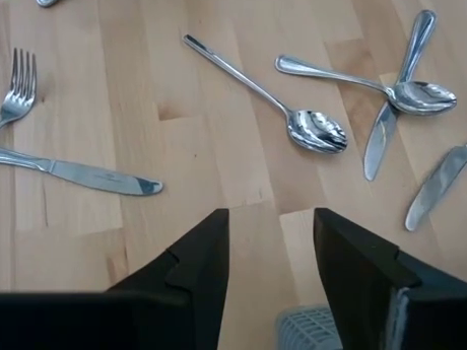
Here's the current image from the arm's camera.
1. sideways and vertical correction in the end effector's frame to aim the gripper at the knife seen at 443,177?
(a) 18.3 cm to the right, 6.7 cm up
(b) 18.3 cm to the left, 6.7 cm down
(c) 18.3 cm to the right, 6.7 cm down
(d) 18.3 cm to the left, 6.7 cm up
c
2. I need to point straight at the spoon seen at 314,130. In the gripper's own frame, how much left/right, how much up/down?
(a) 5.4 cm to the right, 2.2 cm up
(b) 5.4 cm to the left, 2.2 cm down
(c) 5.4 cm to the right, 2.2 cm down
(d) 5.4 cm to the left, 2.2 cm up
c
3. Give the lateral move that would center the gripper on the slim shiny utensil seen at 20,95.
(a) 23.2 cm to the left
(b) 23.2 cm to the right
a
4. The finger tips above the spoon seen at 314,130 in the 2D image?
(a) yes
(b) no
b
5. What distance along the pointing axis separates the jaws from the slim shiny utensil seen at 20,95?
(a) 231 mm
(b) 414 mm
a
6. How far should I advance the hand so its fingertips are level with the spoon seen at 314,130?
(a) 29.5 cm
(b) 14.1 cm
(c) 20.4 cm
c
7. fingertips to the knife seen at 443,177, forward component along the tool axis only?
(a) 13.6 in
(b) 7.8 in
b
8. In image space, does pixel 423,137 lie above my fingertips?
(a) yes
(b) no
a
